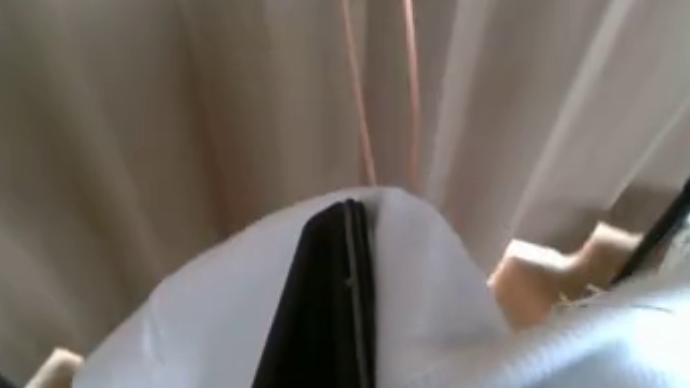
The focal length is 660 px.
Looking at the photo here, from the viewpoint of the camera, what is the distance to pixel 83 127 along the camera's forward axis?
29.97 inches

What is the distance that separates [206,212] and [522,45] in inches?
19.28

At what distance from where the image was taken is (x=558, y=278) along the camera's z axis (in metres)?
1.468

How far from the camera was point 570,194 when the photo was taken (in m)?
1.291

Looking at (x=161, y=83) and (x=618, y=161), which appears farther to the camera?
(x=618, y=161)

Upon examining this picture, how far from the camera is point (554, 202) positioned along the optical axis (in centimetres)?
132.1

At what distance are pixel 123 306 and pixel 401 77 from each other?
660 mm

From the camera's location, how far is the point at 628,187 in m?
1.308

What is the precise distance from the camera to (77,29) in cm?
62.0

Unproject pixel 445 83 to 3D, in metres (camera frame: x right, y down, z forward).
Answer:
(0.118, -0.131, 0.812)

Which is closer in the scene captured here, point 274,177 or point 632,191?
point 274,177

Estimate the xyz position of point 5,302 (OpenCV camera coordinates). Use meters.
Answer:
(-0.562, 0.178, 1.060)

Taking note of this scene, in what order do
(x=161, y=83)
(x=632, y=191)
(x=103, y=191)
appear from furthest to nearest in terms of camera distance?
(x=632, y=191) > (x=103, y=191) > (x=161, y=83)

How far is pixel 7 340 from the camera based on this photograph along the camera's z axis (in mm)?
1159

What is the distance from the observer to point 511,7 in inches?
33.10

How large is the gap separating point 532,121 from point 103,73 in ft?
1.975

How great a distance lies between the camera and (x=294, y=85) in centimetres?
72.3

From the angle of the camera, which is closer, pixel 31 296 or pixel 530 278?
pixel 31 296

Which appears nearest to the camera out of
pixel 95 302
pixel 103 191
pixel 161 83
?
pixel 161 83

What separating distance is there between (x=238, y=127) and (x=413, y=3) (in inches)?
9.83

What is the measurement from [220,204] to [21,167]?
28.2 cm

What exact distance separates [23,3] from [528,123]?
684mm

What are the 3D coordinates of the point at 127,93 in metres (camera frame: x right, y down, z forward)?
(-0.235, -0.108, 0.718)
